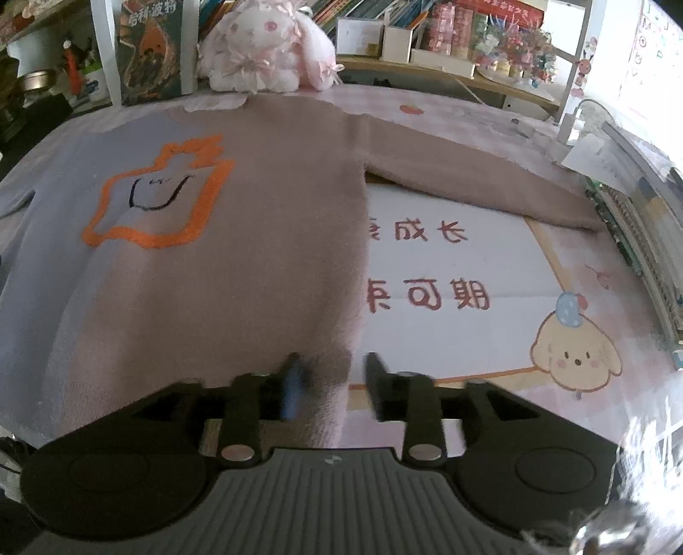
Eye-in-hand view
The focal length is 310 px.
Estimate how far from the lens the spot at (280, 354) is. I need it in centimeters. Around 16.8 centimeters
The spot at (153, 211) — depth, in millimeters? Around 239 millimeters
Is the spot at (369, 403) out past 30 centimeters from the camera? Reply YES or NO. NO
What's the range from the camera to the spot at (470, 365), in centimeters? Around 17.6 centimeters
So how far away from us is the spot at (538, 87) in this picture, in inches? Around 18.7 inches
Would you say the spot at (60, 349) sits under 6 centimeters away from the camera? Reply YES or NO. NO
